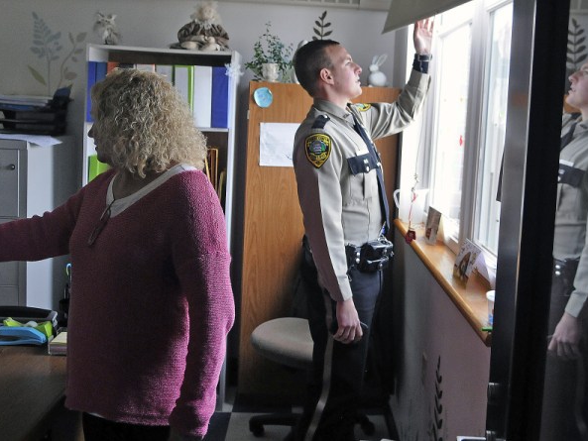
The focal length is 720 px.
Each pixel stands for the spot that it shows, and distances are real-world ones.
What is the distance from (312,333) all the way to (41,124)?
1941 millimetres

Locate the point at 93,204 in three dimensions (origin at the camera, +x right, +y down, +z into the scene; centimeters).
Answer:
(-47, -4, 168)

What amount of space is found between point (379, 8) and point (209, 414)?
2.88 metres

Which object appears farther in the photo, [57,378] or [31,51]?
[31,51]

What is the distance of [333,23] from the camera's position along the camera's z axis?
12.7ft

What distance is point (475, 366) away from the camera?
1873 millimetres

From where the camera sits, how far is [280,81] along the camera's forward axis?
11.9 feet

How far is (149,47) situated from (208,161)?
2.59 feet

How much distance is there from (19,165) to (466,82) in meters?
2.02

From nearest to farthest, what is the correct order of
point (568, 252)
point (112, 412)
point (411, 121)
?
point (568, 252) < point (112, 412) < point (411, 121)

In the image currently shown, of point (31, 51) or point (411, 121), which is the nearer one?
point (411, 121)

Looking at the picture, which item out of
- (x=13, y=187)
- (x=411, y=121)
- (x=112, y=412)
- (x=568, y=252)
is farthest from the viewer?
(x=13, y=187)

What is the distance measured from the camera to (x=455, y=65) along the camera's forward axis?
300cm

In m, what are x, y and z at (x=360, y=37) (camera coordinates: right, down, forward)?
(0.36, -0.99, 3.88)

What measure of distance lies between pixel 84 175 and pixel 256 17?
1268 millimetres

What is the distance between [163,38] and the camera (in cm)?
386

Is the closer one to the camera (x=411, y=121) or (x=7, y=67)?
(x=411, y=121)

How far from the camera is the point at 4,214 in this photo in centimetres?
332

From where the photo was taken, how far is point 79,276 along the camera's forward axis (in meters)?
1.61

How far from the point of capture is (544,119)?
23.0 inches

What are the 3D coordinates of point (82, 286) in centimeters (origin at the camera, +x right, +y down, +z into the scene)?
(-47, 15, 160)

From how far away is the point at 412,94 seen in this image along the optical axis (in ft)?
8.92

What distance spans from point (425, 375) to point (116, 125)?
155 cm
